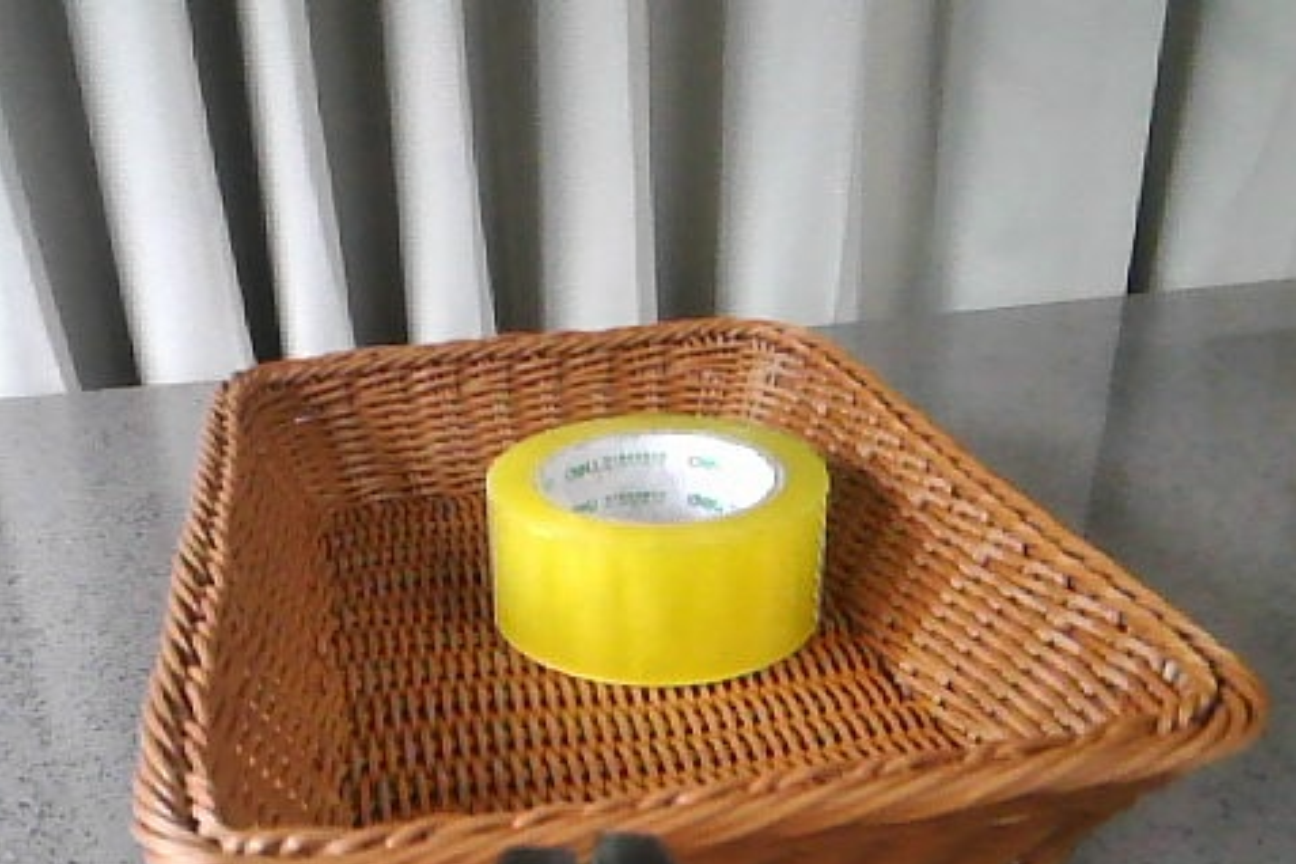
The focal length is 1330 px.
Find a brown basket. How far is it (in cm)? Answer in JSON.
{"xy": [349, 745], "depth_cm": 38.4}
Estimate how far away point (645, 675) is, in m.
0.405
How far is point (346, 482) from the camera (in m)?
0.538
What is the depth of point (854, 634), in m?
0.433
